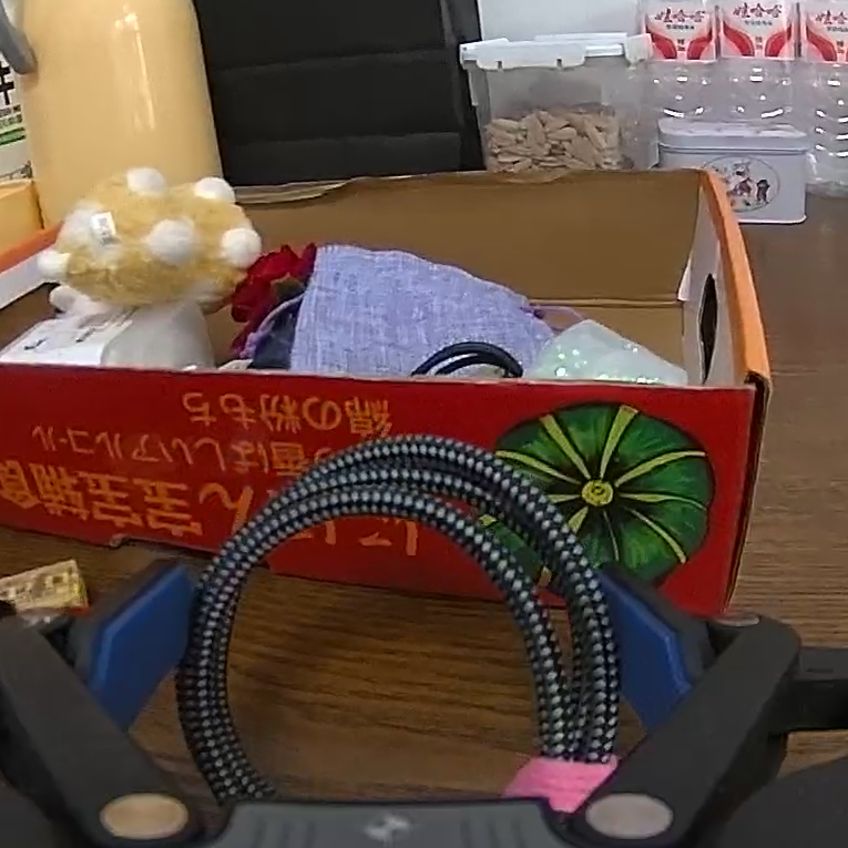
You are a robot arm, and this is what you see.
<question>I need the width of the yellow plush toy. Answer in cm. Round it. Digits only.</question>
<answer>6</answer>
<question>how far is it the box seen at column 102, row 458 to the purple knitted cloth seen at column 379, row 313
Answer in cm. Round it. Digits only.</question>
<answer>12</answer>
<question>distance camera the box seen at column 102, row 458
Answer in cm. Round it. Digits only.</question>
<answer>24</answer>
